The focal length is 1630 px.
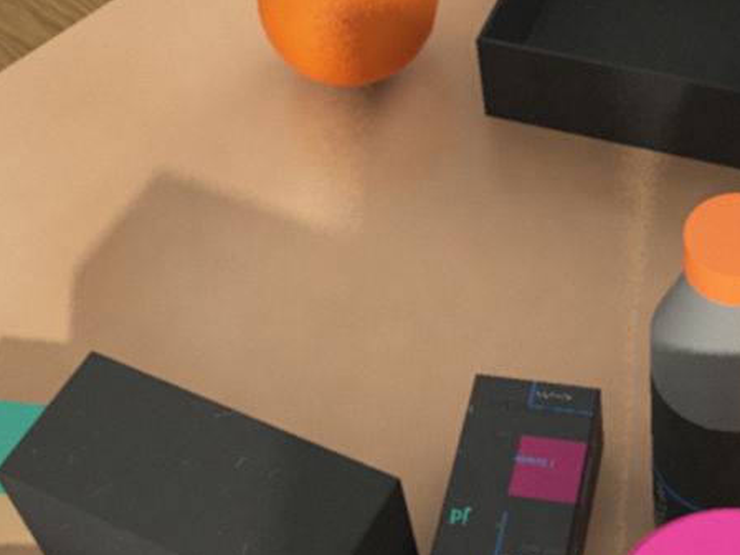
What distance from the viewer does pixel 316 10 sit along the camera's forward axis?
668 millimetres

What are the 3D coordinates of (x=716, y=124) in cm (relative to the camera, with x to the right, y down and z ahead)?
(13.9, -6.1, 64.3)

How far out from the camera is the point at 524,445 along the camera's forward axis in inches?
21.51

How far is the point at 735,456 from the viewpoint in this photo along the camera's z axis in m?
0.486

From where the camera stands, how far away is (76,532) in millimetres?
536

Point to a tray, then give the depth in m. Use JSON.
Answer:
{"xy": [654, 0], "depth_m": 0.723}

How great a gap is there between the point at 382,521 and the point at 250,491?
0.043 metres

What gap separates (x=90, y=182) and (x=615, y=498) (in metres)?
0.273

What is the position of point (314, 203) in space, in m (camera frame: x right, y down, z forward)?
(-0.023, -0.031, 0.679)

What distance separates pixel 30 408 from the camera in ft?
1.982

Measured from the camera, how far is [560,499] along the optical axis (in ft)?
1.743

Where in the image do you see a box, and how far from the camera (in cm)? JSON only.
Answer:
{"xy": [215, 522], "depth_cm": 50.8}

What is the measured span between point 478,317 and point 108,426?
16.1cm

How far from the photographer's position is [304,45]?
0.679 meters

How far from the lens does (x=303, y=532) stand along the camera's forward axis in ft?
1.644
